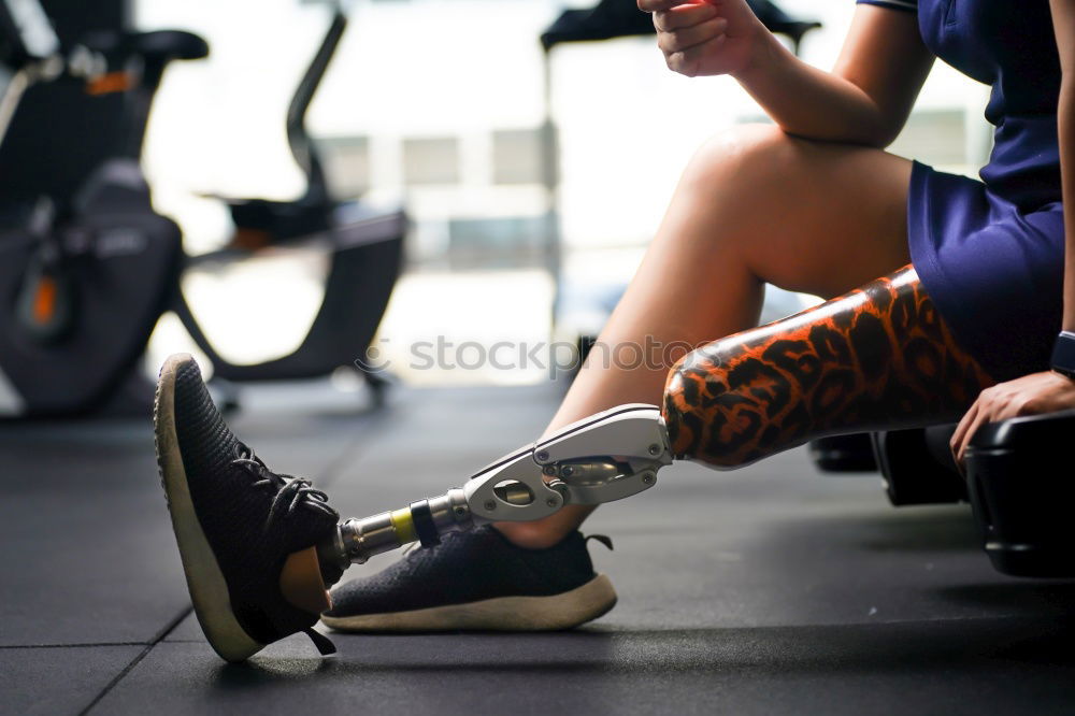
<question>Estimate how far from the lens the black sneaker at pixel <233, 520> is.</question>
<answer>About 133.2 cm.</answer>
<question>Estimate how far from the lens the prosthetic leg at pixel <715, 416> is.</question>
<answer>About 130.4 cm.</answer>
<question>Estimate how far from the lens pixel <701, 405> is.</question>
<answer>About 130.5 cm.</answer>
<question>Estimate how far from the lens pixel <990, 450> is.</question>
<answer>About 121.3 cm.</answer>
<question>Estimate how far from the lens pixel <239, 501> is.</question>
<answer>About 133.6 cm.</answer>
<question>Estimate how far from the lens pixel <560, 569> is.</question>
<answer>About 145.1 cm.</answer>
